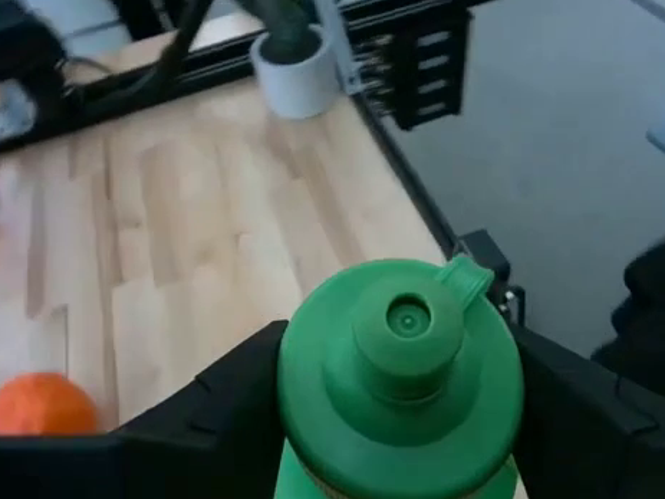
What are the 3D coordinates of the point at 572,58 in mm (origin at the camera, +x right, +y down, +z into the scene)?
(1010, -805, 1912)

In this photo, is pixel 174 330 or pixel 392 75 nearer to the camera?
pixel 174 330

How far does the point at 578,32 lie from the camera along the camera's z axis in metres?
2.01

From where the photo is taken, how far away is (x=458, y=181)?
1.62m

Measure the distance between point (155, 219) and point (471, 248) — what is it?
343mm

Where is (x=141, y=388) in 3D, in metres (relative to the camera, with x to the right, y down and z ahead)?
(-0.165, 0.121, 0.408)

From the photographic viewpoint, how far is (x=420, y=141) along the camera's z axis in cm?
176.2

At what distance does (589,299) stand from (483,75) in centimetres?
107.7

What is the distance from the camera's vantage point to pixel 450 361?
0.07m

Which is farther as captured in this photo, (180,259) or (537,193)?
(537,193)

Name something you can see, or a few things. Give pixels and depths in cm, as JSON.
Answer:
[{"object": "green bottle", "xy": [401, 374], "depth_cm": 6.9}, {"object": "cap", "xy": [308, 433], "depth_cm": 7.9}]

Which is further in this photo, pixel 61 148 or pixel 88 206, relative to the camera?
pixel 61 148

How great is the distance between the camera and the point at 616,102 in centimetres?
172.9

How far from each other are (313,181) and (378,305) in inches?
17.94

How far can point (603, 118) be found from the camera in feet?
5.56

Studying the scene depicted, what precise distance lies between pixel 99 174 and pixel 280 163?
0.23m

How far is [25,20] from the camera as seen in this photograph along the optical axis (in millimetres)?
520

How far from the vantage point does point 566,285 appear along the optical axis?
1339 mm
